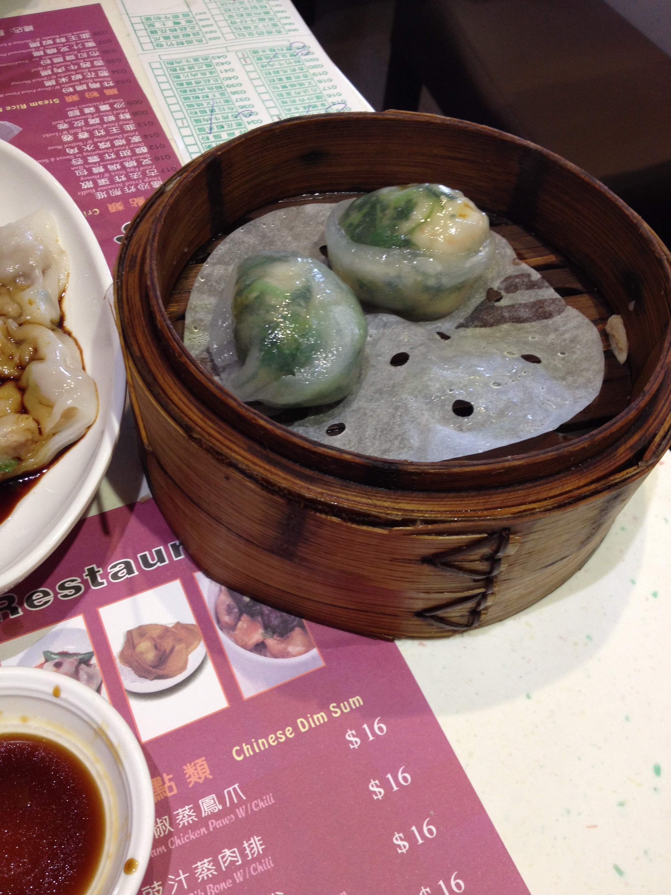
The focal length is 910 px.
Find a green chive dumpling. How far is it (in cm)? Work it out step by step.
Pixel: (411, 248)
Edge pixels: (326, 241), (493, 253)
Span in pixels = √((493 − 326)² + (253 − 241)²) = 167 px
Physical span ≈ 5.2 cm
Distance from the camera = focal length × physical span ÷ span in pixels = 910 × 5.2 ÷ 167 = 28.3 cm
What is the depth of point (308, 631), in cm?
27.4
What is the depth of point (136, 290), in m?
0.25
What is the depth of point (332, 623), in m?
0.27
